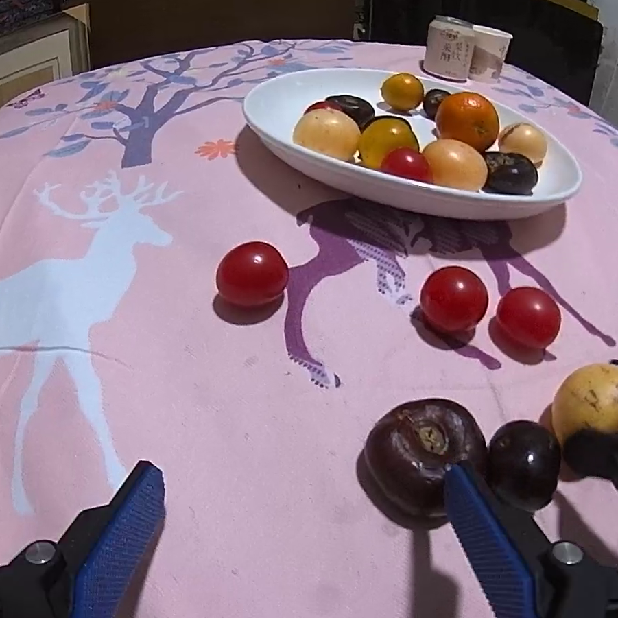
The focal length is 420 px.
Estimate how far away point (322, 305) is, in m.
0.19
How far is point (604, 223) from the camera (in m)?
0.26
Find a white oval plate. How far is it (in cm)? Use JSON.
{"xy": [276, 102], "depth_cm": 29.1}
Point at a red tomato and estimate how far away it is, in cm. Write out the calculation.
Position in the image: (452, 298)
Edges: (454, 266), (454, 333)
Apparent size = 333 − 266 = 67 px
True size ≈ 2.9 cm
Distance = focal length × true size / apparent size = 420 × 2.9 / 67 = 18.2 cm
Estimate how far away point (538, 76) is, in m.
1.14
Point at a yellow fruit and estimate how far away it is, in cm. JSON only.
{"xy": [597, 396], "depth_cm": 12.7}
